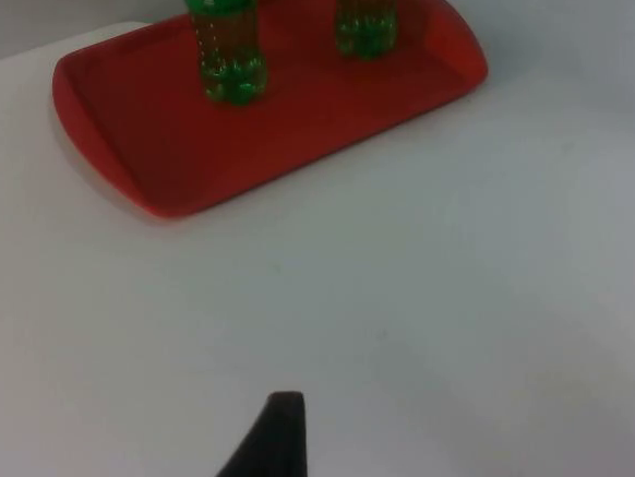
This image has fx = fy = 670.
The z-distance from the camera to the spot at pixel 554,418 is 41.4 cm.
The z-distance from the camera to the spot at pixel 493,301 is 47.2 cm.
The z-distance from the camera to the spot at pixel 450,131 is 59.4 cm.
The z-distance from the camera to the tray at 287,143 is 58.2 cm.
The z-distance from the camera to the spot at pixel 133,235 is 52.0 cm.
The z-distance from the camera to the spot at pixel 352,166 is 56.7 cm.
